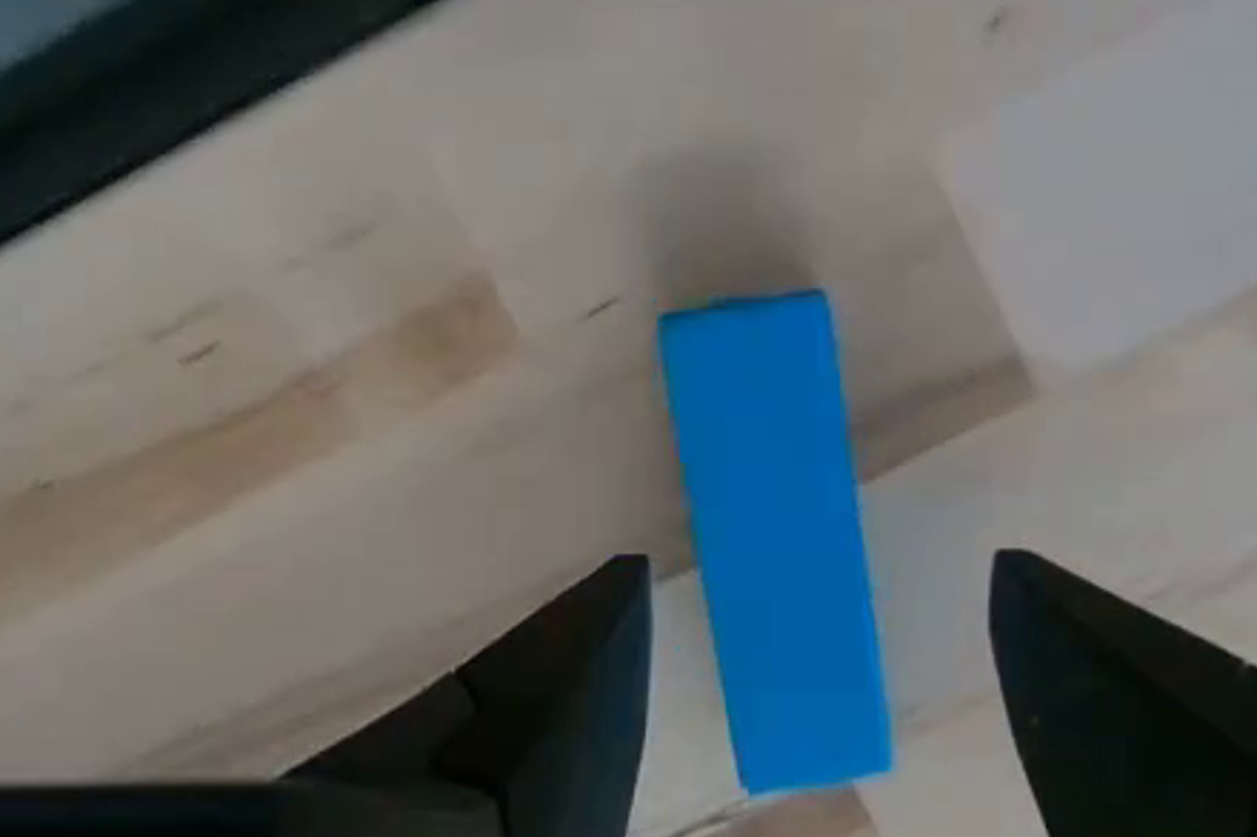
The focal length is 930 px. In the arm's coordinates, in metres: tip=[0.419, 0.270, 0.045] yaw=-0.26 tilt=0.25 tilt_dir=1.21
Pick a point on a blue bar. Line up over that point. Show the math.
Blue bar: at (778, 535)
Spot straight below the gripper: (811, 533)
Offset right in the image ≈ -0.005 m
Offset up in the image ≈ 0.000 m
Image right, in the arm's axes = (cos(yaw), sin(yaw)) = (cos(-0.26), sin(-0.26)) = (0.966, -0.257)
Image up, in the arm's axes = (-sin(yaw), cos(yaw)) = (0.257, 0.966)
Move = offset right × image right + offset up × image up = -0.005 × (0.966, -0.257) + 0.000 × (0.257, 0.966) = (-0.005, 0.001) m
Goal = tip + move = (0.419, 0.270) + (-0.005, 0.001) = (0.414, 0.271) m
Distance to move = √((-0.005)² + 0.001²) = 0.005 m
Lined up before moving (within 0.02 m)? 0.005 < 0.02, so yes
